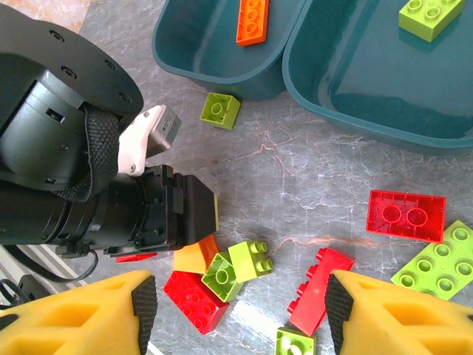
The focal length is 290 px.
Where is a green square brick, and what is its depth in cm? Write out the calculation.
Location: (219, 277)
Edge pixels: (210, 263), (239, 290)
Size in the image = √((239 − 210)² + (290 − 263)²) = 40 px
Actual size ≈ 3.5 cm
Depth = focal length × actual size / size in the image = 290 × 3.5 / 40 = 25.4 cm
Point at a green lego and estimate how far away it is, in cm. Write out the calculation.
Location: (220, 110)
Edge pixels: (204, 104), (236, 115)
Size in the image = √((236 − 204)² + (115 − 104)²) = 34 px
Actual size ≈ 3.8 cm
Depth = focal length × actual size / size in the image = 290 × 3.8 / 34 = 32.4 cm
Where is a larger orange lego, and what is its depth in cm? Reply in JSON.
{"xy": [252, 29], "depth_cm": 31.5}
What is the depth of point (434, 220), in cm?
19.5
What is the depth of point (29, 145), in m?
0.124
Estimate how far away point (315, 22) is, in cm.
23.9
